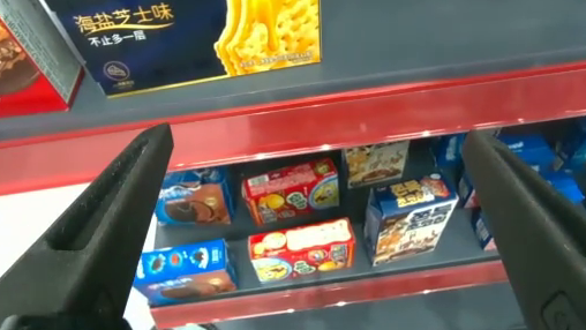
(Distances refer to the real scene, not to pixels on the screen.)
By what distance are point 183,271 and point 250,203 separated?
141mm

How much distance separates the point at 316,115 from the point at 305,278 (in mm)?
378

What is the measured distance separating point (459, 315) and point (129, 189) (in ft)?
3.170

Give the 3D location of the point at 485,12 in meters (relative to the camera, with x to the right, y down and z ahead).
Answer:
(0.152, -0.121, 0.300)

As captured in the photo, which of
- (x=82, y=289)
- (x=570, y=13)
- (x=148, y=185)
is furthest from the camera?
(x=570, y=13)

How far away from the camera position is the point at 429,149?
680 millimetres

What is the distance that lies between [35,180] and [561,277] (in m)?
0.305

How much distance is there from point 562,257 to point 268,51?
0.693 ft

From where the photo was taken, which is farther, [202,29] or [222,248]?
[222,248]

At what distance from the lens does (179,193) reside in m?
0.585

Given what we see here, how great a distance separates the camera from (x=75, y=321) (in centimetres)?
7.1

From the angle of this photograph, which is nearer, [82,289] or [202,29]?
[82,289]

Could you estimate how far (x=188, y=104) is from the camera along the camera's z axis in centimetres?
25.6

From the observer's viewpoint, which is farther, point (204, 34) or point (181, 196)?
point (181, 196)

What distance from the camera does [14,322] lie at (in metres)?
0.064

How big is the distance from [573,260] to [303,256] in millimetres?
477

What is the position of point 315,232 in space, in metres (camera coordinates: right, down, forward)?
(0.033, 0.095, 0.540)

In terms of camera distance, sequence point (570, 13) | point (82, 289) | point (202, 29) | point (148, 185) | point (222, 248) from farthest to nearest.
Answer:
point (222, 248), point (570, 13), point (202, 29), point (148, 185), point (82, 289)

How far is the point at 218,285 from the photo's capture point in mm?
544

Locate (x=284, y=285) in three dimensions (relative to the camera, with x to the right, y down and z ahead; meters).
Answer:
(-0.011, 0.180, 0.572)

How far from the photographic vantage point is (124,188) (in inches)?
3.72

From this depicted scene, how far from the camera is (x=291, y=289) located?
573 millimetres

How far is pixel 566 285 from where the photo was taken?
0.259 ft
